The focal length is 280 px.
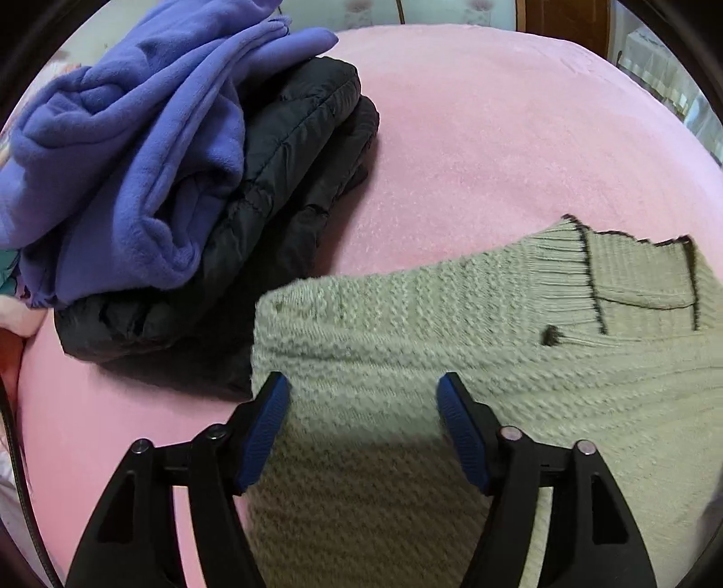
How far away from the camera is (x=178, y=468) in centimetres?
5.8

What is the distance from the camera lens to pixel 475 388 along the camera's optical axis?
11.1cm

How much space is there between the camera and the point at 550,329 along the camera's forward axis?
0.12 metres

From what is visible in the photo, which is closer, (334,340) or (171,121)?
(171,121)

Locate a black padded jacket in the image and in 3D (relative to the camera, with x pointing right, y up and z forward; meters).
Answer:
(294, 172), at (-0.031, 0.063, 0.116)

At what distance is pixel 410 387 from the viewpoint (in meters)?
0.12

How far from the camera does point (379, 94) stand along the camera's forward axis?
0.28 metres

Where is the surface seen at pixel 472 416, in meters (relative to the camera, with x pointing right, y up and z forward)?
(0.036, -0.035, 0.080)

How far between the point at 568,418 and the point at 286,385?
13.0 centimetres

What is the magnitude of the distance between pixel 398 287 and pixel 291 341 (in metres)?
0.06

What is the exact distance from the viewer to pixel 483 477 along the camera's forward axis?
6.0 centimetres

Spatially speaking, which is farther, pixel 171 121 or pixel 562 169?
pixel 562 169

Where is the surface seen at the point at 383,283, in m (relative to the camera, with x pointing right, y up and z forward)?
(0.012, 0.012, 0.138)

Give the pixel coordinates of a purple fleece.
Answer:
(136, 149)

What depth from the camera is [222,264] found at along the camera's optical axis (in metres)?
0.10

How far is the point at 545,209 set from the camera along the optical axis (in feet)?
0.52

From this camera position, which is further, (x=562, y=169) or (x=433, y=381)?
(x=562, y=169)

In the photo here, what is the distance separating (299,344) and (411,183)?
0.15 meters

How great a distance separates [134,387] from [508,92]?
1.711 feet
